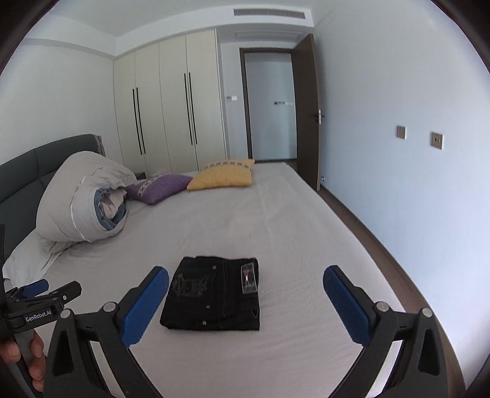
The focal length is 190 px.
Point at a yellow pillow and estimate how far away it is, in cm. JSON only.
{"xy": [227, 173], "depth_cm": 109.4}
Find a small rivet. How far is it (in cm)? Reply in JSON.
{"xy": [109, 307], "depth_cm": 6.2}
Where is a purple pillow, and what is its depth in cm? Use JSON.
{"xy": [157, 188], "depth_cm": 100.9}
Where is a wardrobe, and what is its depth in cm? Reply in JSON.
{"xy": [167, 90], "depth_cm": 179.0}
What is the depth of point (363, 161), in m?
1.349
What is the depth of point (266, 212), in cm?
79.1
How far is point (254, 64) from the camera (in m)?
2.552
